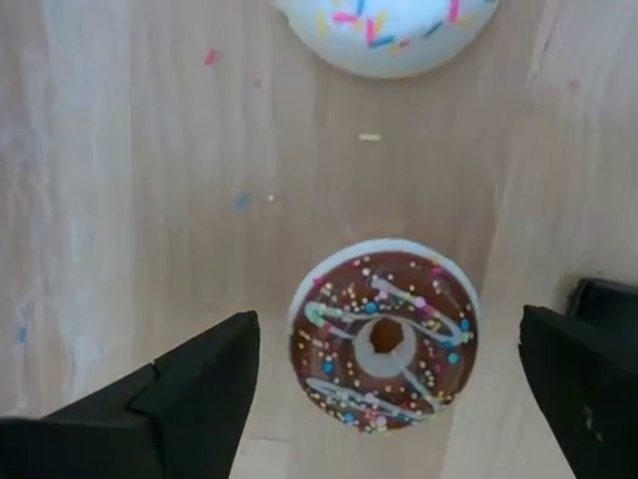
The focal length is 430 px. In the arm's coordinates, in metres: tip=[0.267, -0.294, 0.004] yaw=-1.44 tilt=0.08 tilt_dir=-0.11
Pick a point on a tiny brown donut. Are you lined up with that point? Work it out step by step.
Tiny brown donut: pixel (382, 337)
Where the gripper would land: (386, 318)
Gap right in the image ≈ 0.000 m
Gap up in the image ≈ -0.003 m
Image right, in the arm's axes = (cos(yaw), sin(yaw)) = (cos(-1.44), sin(-1.44)) = (0.130, -0.991)
Image up, in the arm's axes = (-sin(yaw), cos(yaw)) = (0.991, 0.130)
Move = gap right × image right + gap up × image up = 0.000 × (0.130, -0.991) + (-0.003) × (0.991, 0.130) = (-0.003, 0.000) m
Goal = tip + move = (0.267, -0.294) + (-0.003, 0.000) = (0.264, -0.294) m
Distance to move = √((-0.003)² + 0.000²) = 0.003 m
Lined up (within 0.02 m)? 0.003 < 0.02, so yes
